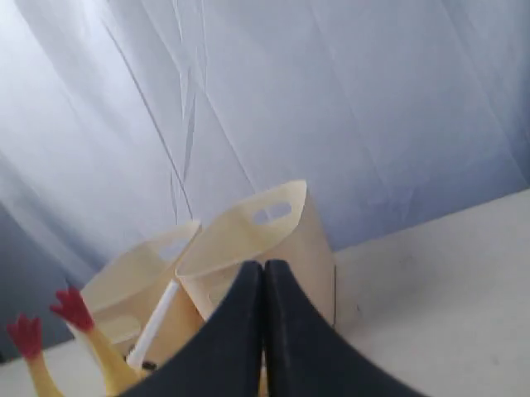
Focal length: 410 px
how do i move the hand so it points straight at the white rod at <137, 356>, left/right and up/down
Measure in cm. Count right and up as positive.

(-13.4, -26.1)

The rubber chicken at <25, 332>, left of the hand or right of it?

left

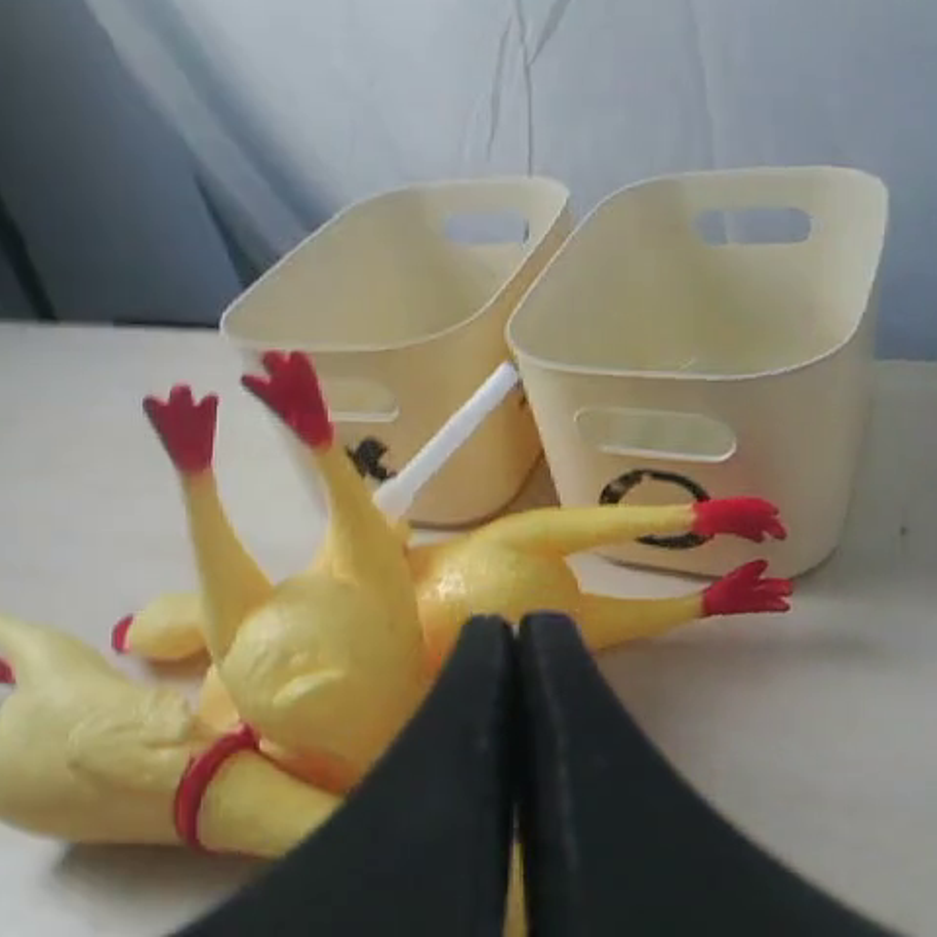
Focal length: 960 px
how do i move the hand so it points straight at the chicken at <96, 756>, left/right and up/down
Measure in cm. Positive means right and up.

(-17.1, -19.8)

